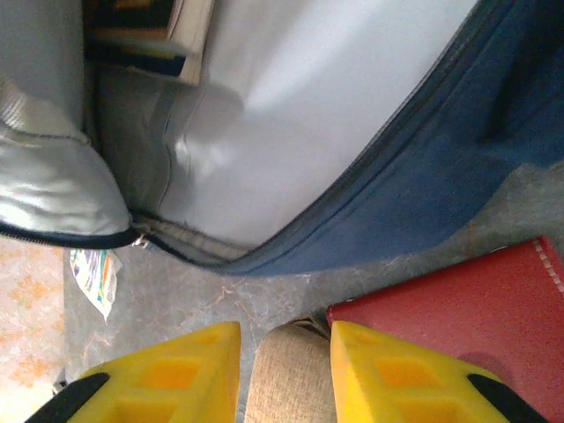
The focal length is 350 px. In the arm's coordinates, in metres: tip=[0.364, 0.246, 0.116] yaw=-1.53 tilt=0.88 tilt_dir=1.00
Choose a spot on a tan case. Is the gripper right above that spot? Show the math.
Tan case: pixel (286, 380)
Where the gripper would land: (420, 287)
Error right in the image ≈ -0.066 m
Error up in the image ≈ -0.058 m
Image right, in the arm's axes = (cos(yaw), sin(yaw)) = (cos(-1.53), sin(-1.53)) = (0.041, -0.999)
Image up, in the arm's axes = (-sin(yaw), cos(yaw)) = (0.999, 0.041)
Move = error right × image right + error up × image up = -0.066 × (0.041, -0.999) + (-0.058) × (0.999, 0.041) = (-0.061, 0.064) m
Target = tip + move = (0.364, 0.246) + (-0.061, 0.064) = (0.303, 0.310) m
Length of the move = √((-0.061)² + 0.064²) = 0.088 m
Lined up (within 0.02 m)? 0.088 ≥ 0.02, so no
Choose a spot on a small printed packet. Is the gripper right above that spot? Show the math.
Small printed packet: pixel (93, 270)
Where the gripper would land: (420, 287)
Error right in the image ≈ -0.430 m
Error up in the image ≈ -0.045 m, after correcting for the viewing angle (in raw pixels, the point is above the landing spot)
Image right, in the arm's axes = (cos(yaw), sin(yaw)) = (cos(-1.53), sin(-1.53)) = (0.041, -0.999)
Image up, in the arm's axes = (-sin(yaw), cos(yaw)) = (0.999, 0.041)
Move = error right × image right + error up × image up = -0.430 × (0.041, -0.999) + (-0.045) × (0.999, 0.041) = (-0.063, 0.428) m
Target = tip + move = (0.364, 0.246) + (-0.063, 0.428) = (0.301, 0.674) m
Length of the move = √((-0.063)² + 0.428²) = 0.433 m
Lined up (within 0.02 m)? 0.433 ≥ 0.02, so no
